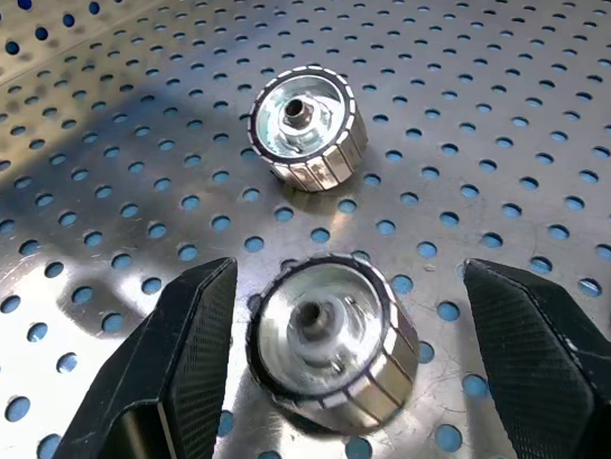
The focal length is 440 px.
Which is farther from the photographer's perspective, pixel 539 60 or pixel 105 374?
pixel 539 60

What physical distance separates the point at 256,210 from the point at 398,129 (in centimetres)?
6.6

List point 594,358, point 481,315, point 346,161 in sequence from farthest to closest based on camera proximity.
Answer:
point 346,161
point 481,315
point 594,358

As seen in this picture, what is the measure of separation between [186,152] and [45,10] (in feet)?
0.385

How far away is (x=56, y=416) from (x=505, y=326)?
11.3cm

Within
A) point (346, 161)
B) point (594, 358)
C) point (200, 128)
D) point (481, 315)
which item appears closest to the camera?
point (594, 358)

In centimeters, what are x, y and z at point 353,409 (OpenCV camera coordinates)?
(1.1, 4.0, 9.8)

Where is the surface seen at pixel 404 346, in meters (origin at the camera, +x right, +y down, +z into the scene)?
(0.022, 0.027, 0.101)

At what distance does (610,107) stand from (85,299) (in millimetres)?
209

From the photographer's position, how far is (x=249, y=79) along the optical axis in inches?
7.93

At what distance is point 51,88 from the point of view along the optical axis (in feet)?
0.680

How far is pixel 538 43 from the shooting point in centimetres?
21.0

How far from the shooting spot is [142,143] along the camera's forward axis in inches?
7.06

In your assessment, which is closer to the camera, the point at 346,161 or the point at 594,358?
the point at 594,358

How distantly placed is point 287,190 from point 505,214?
7.4 centimetres

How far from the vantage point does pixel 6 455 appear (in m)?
0.109

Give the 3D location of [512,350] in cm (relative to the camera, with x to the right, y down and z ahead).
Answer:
(3.9, 2.3, 8.3)

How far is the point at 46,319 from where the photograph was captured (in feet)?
0.435

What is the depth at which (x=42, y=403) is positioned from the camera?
0.385 feet

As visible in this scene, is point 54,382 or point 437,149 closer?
point 54,382

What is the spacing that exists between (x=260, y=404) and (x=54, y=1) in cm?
21.8

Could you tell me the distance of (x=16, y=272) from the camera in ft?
0.472

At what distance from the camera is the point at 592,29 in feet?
0.700
